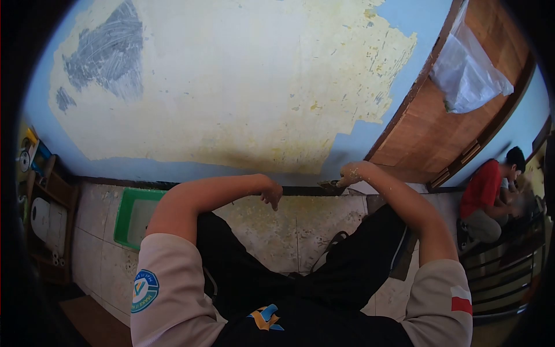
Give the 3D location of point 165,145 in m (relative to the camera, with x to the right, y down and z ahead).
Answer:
(-0.445, -0.106, 0.533)

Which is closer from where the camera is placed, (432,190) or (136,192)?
(136,192)

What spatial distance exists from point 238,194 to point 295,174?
1.238 feet

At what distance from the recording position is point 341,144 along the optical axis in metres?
0.580

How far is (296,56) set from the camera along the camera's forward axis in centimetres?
31.4

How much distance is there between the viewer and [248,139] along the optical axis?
0.537 metres

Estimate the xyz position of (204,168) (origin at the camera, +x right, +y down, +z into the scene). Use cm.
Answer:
(-33.9, -2.7, 67.0)

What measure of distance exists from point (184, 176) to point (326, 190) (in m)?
0.627

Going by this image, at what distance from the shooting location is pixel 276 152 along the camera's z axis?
1.995 ft

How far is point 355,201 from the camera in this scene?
972 mm

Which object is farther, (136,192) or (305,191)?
(305,191)

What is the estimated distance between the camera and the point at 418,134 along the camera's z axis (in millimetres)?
673

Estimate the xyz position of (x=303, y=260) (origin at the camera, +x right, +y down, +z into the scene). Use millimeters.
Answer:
(74, 404, 767)

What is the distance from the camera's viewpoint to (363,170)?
45.2 centimetres

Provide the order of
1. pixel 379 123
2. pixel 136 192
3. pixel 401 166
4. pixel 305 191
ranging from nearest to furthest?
pixel 379 123 < pixel 136 192 < pixel 401 166 < pixel 305 191

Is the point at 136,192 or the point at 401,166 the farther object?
the point at 401,166

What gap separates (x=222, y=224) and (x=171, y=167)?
1.611 feet

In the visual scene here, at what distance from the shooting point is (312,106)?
0.439 meters

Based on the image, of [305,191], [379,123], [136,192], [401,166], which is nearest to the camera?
[379,123]

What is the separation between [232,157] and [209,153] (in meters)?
0.088

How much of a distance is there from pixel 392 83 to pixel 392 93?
1.34 inches

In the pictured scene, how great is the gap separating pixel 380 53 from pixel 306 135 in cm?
32.6

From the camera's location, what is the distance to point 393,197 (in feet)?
1.164
